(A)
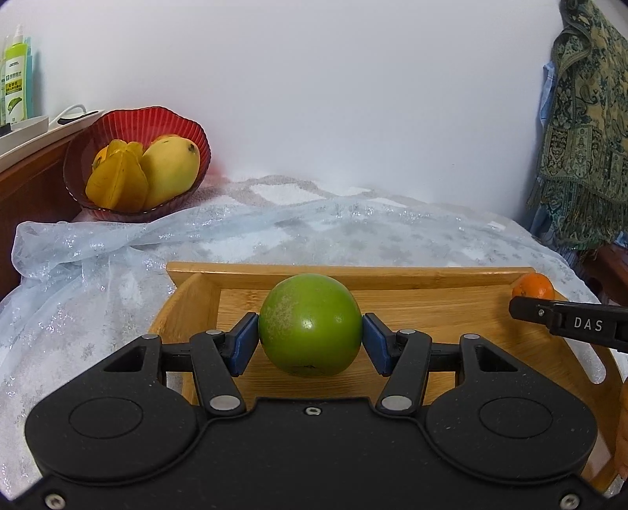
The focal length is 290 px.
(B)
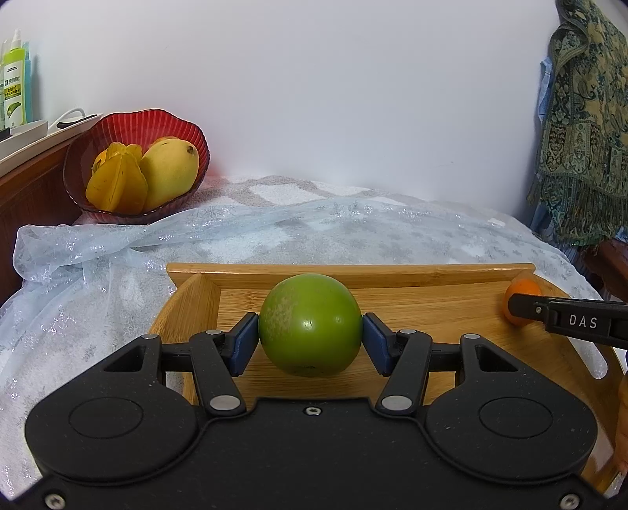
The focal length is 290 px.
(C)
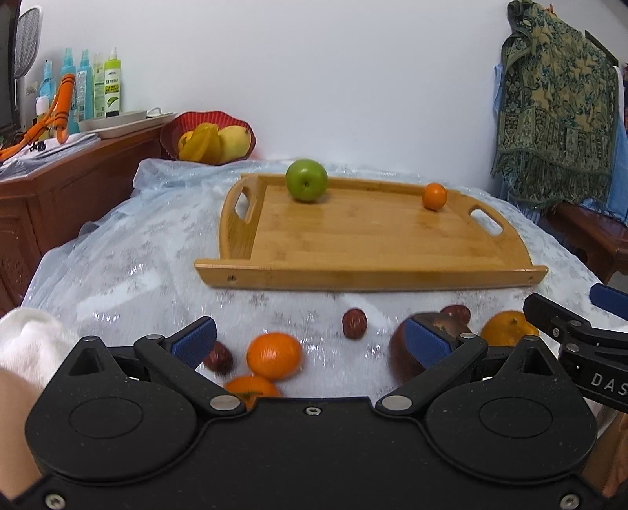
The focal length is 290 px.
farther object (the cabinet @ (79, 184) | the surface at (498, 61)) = surface at (498, 61)
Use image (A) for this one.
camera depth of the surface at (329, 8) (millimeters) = 364
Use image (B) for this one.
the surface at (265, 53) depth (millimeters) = 404
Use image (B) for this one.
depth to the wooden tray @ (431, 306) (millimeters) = 230
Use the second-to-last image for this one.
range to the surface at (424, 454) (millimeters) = 43
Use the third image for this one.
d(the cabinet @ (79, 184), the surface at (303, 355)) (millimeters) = 405
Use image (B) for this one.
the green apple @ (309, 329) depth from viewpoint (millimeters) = 122
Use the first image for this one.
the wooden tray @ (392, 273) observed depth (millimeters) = 240
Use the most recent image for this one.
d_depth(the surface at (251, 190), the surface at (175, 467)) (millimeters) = 346
